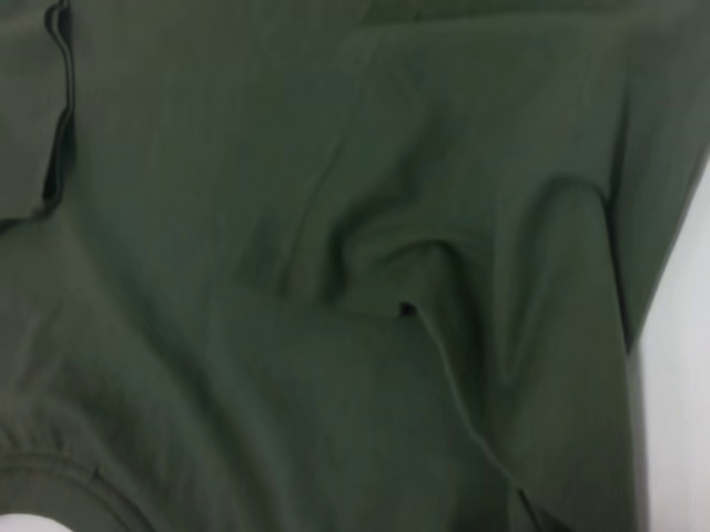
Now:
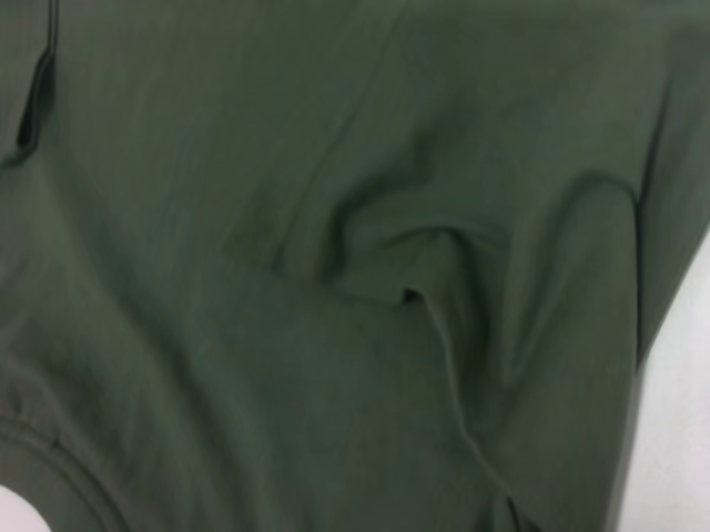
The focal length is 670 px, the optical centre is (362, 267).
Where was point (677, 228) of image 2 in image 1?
[650, 222]
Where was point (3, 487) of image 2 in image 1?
[51, 519]
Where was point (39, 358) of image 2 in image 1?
[76, 396]
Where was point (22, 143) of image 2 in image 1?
[48, 197]
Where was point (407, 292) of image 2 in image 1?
[403, 305]
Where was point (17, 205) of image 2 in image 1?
[47, 255]
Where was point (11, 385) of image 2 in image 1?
[52, 423]
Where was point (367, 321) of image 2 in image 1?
[370, 336]
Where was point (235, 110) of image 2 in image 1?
[236, 148]
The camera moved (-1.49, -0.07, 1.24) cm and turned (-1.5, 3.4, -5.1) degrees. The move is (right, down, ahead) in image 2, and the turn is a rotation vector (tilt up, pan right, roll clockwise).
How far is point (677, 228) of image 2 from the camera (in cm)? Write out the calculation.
Match in image 1: (650, 222)
Lens distortion: small
Without the rotation = (650, 222) rotated by (1.5, -3.4, 5.1) degrees = (608, 229)
Shift in x = 608 - 677 = -69 px
Pixels from centre = 608 - 362 = 246 px
Depth = (focal length · move right - pixels from centre · move ahead) / shift = (670 · (-1.49) - 246 · 1.24) / (-69) = (-998.3 - 305.04) / (-69) = -1303.34 / (-69) = 18.9 cm
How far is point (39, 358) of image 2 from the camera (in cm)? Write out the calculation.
Match in image 1: (76, 396)
Lens distortion: small
Without the rotation = (76, 396) rotated by (1.5, -3.4, 5.1) degrees = (19, 353)
Shift in x = 19 - 39 = -20 px
Pixels from centre = 19 - 362 = -343 px
Depth = (focal length · move right - pixels from centre · move ahead) / shift = (670 · (-1.49) - (-343) · 1.24) / (-20) = (-998.3 - (-425.32)) / (-20) = -572.98 / (-20) = 28.6 cm
